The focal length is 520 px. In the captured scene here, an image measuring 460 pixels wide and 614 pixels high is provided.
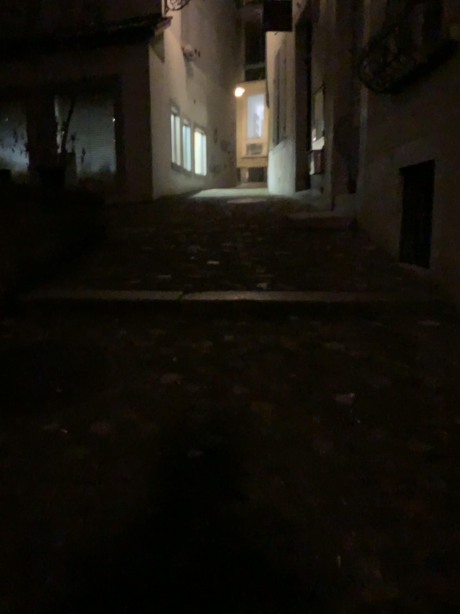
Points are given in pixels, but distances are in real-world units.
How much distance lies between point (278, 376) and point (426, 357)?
787mm

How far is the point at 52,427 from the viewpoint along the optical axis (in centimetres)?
208

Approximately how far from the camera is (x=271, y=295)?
11.1ft

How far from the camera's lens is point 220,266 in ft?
13.2

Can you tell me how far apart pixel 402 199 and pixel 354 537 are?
316 centimetres

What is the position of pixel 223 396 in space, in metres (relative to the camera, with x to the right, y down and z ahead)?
(-0.03, 0.43, 2.32)

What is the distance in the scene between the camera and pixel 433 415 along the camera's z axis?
7.07ft

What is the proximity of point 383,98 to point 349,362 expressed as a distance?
2828 mm

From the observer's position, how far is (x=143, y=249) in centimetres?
453

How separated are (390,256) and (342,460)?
2.72 metres

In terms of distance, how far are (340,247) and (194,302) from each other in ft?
6.10

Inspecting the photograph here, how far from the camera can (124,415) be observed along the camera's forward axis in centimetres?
216

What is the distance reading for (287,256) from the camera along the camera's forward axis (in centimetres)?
429

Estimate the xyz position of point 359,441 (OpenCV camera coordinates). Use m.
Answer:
(0.51, 0.55, 2.01)

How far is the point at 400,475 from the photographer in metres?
1.83

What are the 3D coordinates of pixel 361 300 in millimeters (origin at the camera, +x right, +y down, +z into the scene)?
(841, -3, 3262)

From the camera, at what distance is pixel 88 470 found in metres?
1.84
